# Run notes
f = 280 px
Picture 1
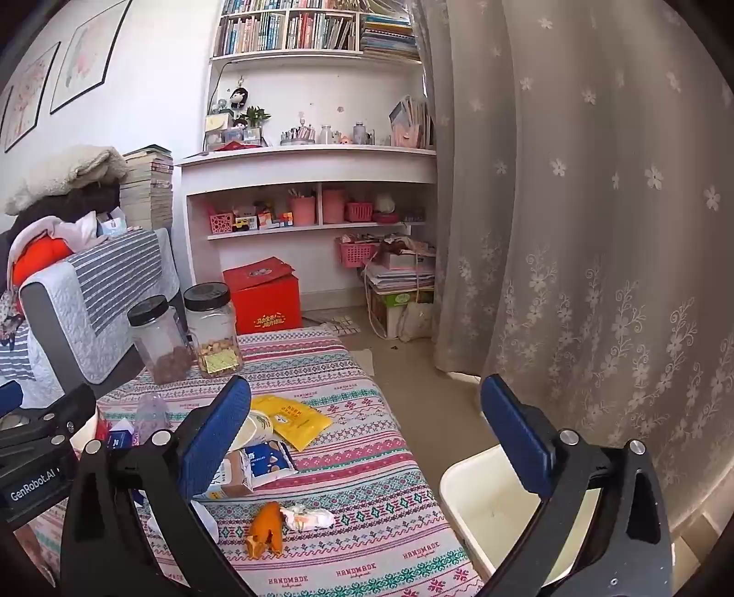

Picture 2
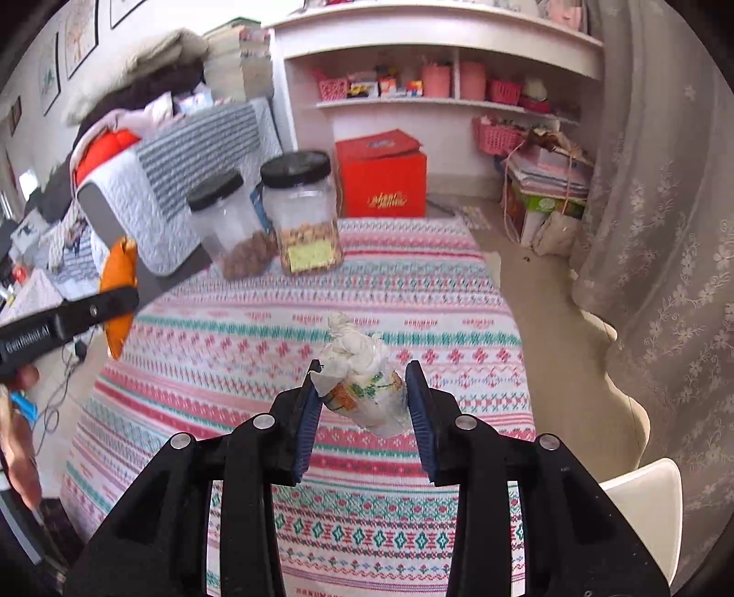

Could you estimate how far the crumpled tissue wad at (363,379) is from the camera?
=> 4 in
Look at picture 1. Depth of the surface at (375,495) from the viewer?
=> 11 in
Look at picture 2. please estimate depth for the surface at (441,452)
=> 3 in
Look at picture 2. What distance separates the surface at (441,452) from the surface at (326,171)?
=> 13 in
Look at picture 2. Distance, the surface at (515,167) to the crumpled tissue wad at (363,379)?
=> 34 in
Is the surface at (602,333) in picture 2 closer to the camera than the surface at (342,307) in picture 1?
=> yes
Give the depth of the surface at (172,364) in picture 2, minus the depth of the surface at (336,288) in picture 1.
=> -44 in
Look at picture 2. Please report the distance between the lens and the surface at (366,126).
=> 39 in
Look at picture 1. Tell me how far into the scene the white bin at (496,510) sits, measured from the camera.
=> 16 in
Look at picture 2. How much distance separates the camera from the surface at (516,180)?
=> 28 in
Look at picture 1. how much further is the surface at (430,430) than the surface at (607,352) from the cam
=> 14 in
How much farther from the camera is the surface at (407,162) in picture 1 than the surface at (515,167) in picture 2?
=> 7 in
